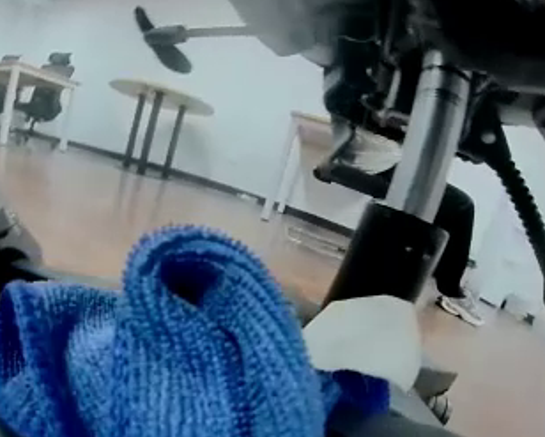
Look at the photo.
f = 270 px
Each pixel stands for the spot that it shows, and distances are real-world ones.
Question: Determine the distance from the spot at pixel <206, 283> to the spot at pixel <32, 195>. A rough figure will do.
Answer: ~102 cm

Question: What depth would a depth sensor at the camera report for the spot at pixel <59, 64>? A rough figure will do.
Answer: ~234 cm

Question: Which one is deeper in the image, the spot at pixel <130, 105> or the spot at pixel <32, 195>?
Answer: the spot at pixel <130, 105>

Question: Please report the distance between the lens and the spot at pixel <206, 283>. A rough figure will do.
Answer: ~7 cm

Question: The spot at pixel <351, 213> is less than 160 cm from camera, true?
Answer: no

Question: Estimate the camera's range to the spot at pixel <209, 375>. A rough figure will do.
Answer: ~5 cm

